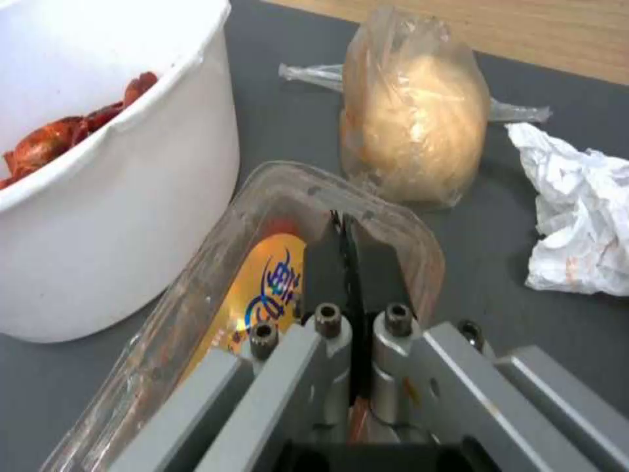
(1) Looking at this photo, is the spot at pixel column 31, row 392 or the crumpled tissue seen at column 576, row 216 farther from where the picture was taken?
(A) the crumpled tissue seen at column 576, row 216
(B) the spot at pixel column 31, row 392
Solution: (B) the spot at pixel column 31, row 392
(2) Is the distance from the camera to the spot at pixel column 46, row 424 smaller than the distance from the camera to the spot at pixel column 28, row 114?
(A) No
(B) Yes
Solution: (B) Yes
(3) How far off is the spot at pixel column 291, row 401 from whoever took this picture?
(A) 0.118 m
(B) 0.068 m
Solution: (B) 0.068 m
